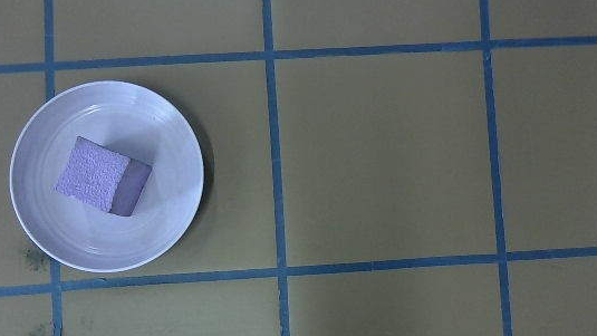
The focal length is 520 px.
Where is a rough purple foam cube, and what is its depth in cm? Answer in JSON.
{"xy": [100, 178], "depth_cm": 48.3}
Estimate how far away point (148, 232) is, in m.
0.54
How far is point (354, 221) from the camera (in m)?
0.56
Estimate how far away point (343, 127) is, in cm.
56.3
